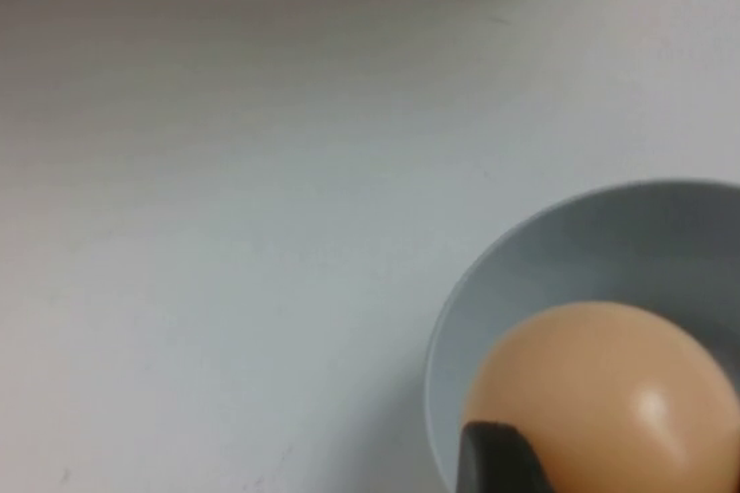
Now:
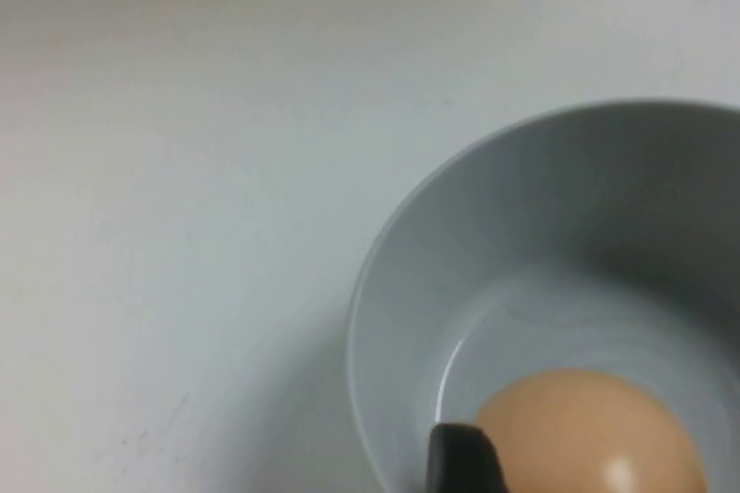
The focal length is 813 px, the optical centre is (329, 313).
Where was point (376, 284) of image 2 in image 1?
[441, 351]
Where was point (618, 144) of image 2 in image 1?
[632, 218]
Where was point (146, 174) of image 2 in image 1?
[238, 258]
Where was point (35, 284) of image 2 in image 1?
[156, 359]
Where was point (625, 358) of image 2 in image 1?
hidden
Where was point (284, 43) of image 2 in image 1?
[344, 133]
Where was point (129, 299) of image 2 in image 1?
[235, 366]
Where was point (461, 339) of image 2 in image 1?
hidden
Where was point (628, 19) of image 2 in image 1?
[642, 88]
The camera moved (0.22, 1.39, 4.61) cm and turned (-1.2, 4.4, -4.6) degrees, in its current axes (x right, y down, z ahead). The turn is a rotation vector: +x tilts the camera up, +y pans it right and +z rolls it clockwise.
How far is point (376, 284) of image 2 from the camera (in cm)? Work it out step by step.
In image 1: (441, 351)
Lens distortion: small
Corrected for the turn = (441, 351) rotated by (1.2, -4.4, 4.6) degrees = (375, 340)
Disparity in y = 340 - 284 = 56 px
Pixels from centre = 340 - 313 = 27 px
Depth = (focal length * move down - pixels from centre * move ahead) / disparity = (813 * 1.39 - 27 * 4.61) / 56 = (1130.07 - 124.47) / 56 = 1005.6 / 56 = 18.0 cm
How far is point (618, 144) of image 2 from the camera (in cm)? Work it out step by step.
In image 1: (632, 218)
Lens distortion: small
Corrected for the turn = (632, 218) rotated by (1.2, -4.4, 4.6) degrees = (570, 225)
Disparity in y = 225 - 144 = 81 px
Pixels from centre = 225 - 313 = -88 px
Depth = (focal length * move down - pixels from centre * move ahead) / disparity = (813 * 1.39 - (-88) * 4.61) / 81 = (1130.07 - (-405.68)) / 81 = 1535.75 / 81 = 19.0 cm
